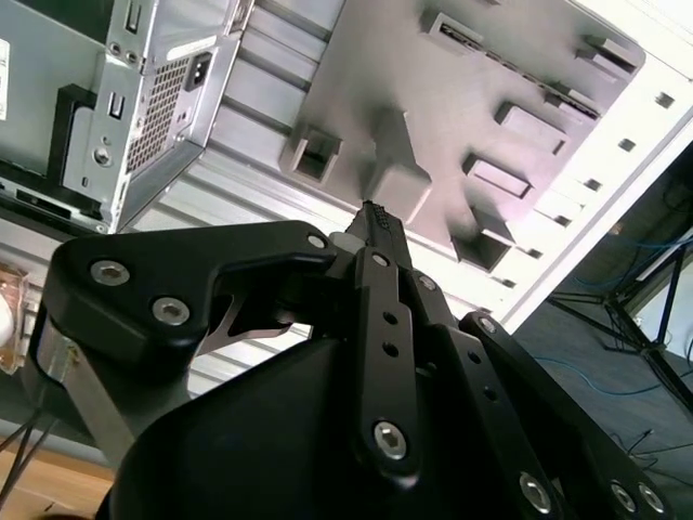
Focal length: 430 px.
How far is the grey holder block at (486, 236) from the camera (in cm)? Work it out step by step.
Actual size ≈ 4.7 cm
Edges: (467, 262), (499, 220)
Apparent size = sqrt((499 - 467)^2 + (262 - 220)^2) = 53 px
Depth = focal length * actual size / apparent size = 430 * 4.7 / 53 = 38.1 cm
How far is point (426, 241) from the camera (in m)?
0.41
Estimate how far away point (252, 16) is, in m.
0.31
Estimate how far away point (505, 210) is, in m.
0.38
